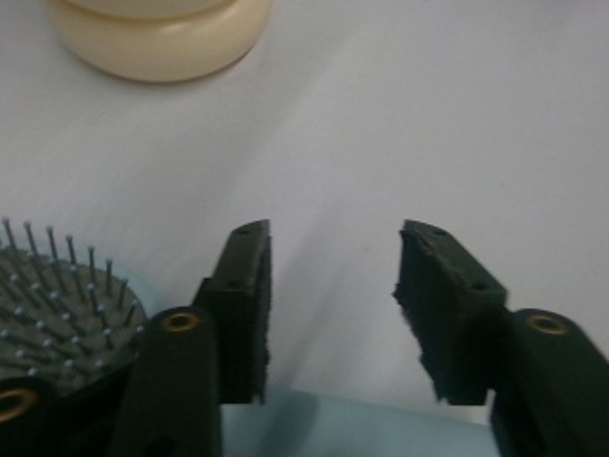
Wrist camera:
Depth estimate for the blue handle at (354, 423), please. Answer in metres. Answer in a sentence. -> The depth is 0.121 m.
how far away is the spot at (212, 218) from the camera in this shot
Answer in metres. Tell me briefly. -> Looks like 0.165 m.
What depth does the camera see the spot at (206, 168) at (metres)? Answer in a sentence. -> It's 0.174 m away.
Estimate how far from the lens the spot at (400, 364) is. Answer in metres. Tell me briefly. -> 0.150 m.
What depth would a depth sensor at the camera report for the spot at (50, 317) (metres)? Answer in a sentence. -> It's roughly 0.133 m from the lens.
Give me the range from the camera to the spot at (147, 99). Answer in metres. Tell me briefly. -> Looks like 0.185 m.
